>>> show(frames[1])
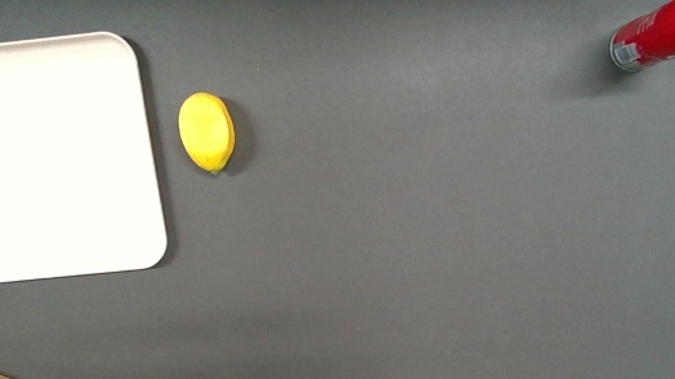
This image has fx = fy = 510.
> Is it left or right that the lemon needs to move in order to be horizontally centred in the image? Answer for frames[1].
right
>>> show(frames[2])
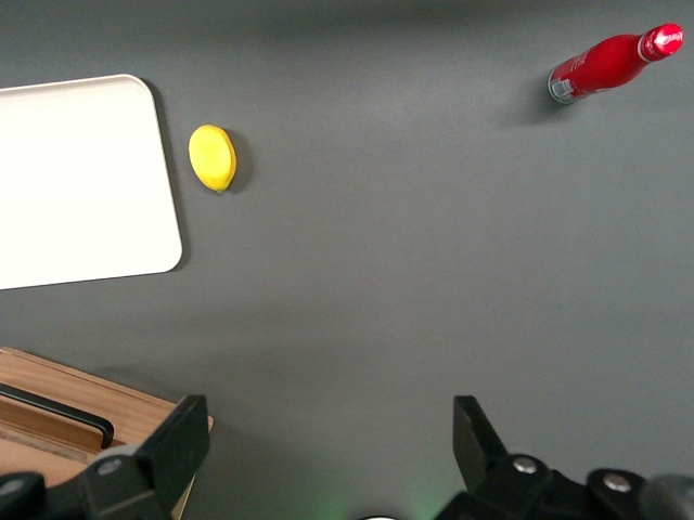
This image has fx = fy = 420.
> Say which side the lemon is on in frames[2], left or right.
left
